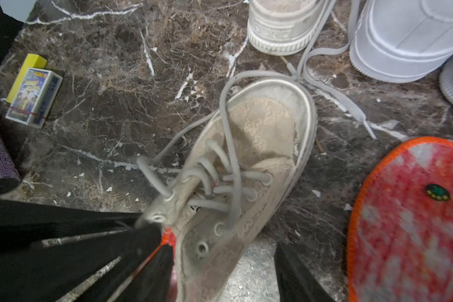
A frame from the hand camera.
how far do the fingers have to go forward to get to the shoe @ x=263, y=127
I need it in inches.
Estimated 3.0 inches.

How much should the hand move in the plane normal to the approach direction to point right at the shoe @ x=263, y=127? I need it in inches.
It needs 1.4 inches to the right and 1.7 inches up.

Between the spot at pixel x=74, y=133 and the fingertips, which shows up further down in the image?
The fingertips are further down in the image.

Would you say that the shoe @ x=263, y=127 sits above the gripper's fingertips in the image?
Yes.

